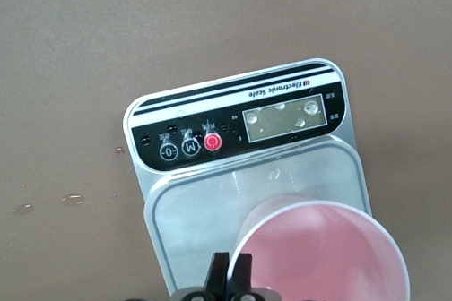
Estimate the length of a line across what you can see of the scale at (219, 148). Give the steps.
True span: about 14.3 cm
Edge pixels: (143, 198), (355, 148)
Apparent span = sqrt((355 - 143)^2 + (198 - 148)^2) = 218 px
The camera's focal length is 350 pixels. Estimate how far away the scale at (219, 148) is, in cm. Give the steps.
Depth = focal length * true span / apparent span = 350 * 14.3 / 218 = 23.0 cm
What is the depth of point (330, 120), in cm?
23.0
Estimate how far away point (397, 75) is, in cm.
25.4
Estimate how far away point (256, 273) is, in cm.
21.2
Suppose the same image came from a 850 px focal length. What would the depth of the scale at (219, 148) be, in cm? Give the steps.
Depth = focal length * true span / apparent span = 850 * 14.3 / 218 = 55.8 cm
